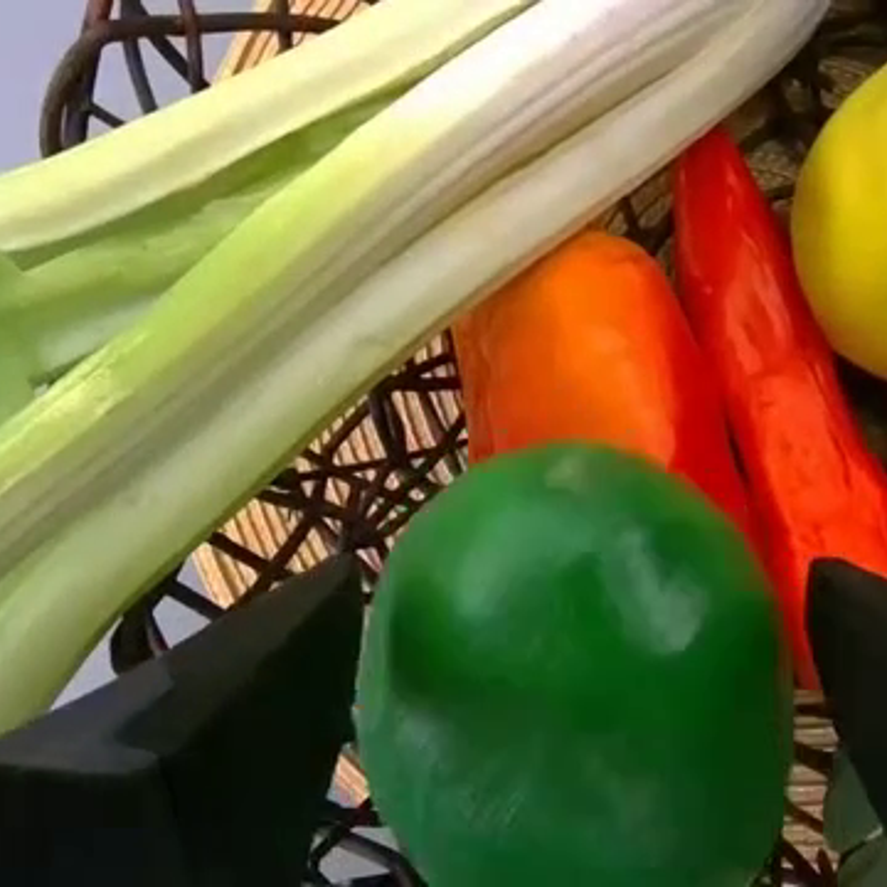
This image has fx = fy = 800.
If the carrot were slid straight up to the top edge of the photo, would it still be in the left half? No.
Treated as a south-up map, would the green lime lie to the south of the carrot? No.
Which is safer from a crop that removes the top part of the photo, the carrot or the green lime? The green lime.
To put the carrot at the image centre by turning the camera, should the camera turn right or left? Right.
